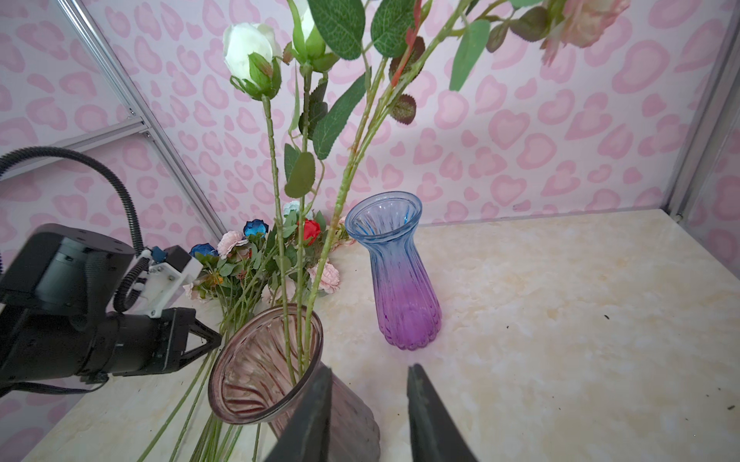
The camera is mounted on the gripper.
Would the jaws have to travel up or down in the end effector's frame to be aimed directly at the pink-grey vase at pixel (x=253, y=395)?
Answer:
down
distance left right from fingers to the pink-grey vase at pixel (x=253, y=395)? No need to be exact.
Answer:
10cm left
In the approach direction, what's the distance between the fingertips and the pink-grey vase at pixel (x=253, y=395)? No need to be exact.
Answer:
8cm
